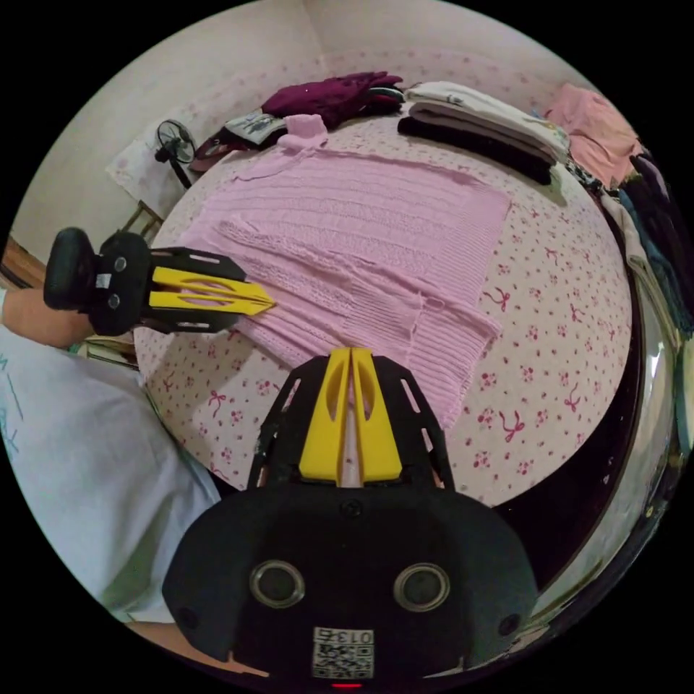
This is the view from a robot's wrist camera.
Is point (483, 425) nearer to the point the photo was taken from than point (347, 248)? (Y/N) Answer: Y
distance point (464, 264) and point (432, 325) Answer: ~10.0 centimeters
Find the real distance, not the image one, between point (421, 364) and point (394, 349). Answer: Close to 3.0 centimeters.
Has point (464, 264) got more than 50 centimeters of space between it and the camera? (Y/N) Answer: N
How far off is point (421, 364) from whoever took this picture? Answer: The camera is 18.2 centimeters from point (421, 364).
